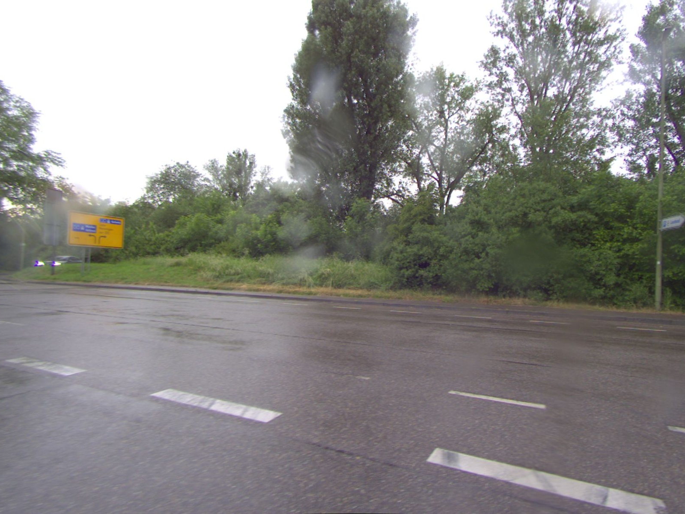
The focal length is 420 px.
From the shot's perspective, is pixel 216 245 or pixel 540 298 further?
pixel 216 245

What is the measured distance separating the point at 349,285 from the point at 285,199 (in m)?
38.5

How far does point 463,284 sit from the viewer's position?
15.1 metres

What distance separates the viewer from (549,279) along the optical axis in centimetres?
1410

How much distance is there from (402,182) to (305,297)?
31.3 metres

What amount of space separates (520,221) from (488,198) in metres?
2.59

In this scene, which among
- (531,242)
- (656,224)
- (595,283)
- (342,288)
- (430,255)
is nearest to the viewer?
(656,224)

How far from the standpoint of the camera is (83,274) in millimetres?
24560

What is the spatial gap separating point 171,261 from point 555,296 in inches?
810

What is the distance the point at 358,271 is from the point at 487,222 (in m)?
5.72

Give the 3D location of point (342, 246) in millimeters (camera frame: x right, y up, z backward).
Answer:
(33, 732, -29466)

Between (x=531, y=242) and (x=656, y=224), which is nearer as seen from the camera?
(x=656, y=224)

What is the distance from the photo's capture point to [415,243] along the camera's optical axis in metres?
16.8

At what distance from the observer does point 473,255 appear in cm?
1483

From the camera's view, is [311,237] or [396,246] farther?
[311,237]

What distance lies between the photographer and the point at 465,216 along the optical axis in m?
16.5

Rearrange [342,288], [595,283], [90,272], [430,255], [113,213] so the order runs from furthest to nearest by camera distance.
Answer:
[113,213] > [90,272] > [342,288] > [430,255] > [595,283]

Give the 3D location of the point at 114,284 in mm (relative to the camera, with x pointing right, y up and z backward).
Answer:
(-11009, -1283, -20794)

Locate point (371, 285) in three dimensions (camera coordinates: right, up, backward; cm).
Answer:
(121, -111, -1731)

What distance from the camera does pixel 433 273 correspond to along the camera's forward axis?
16069 mm

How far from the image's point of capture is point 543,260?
14193 mm

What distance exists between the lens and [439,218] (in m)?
18.6

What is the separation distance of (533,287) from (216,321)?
34.9ft
